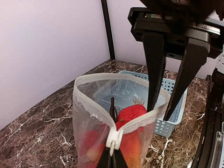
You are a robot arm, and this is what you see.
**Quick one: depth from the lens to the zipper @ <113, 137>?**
About 7.9 centimetres.

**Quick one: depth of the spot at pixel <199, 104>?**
About 38.8 centimetres.

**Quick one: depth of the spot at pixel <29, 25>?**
About 46.4 centimetres.

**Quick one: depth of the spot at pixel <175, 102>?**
About 9.6 centimetres.

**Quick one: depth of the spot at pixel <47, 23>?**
About 53.3 centimetres.

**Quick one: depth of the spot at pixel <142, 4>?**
About 61.3 centimetres.

